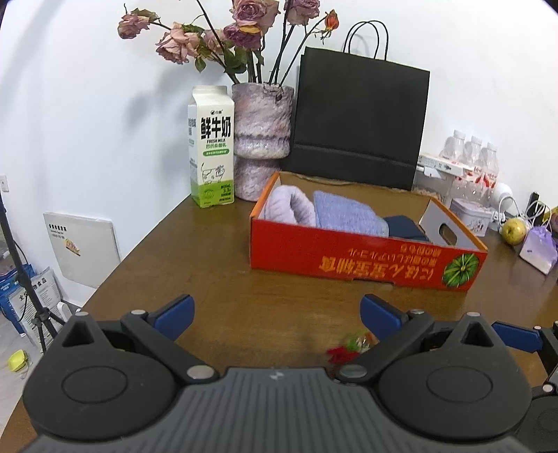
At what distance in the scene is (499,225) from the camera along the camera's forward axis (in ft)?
1.731

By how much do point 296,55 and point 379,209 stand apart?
0.364 m

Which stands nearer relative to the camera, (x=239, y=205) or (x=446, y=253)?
(x=446, y=253)

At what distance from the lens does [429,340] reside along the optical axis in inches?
3.17

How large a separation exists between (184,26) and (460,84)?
62.9 centimetres

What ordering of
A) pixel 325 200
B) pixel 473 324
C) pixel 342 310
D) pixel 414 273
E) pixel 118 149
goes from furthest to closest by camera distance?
pixel 118 149 > pixel 325 200 > pixel 414 273 > pixel 342 310 > pixel 473 324

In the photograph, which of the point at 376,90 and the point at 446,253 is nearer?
the point at 446,253

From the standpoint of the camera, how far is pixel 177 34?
0.291 m

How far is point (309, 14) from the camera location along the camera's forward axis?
12.02 inches

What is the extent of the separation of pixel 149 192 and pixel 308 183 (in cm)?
45.9

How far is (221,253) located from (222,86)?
1.049ft

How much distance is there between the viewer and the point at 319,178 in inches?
19.38

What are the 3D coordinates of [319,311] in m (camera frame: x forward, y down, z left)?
(0.270, 0.085, -0.045)

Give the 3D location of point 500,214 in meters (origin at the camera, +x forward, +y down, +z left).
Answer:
(0.529, -0.051, -0.626)

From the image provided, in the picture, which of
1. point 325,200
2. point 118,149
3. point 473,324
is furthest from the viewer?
point 118,149

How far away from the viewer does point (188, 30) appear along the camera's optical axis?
0.307m

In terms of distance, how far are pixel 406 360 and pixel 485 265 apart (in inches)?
18.62

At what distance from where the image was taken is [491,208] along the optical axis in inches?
21.41

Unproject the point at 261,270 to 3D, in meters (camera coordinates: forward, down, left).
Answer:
(0.326, 0.049, 0.021)

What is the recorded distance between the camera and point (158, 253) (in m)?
0.339

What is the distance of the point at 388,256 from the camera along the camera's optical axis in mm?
292

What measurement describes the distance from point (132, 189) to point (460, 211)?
34.17 inches

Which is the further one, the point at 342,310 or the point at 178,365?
the point at 342,310
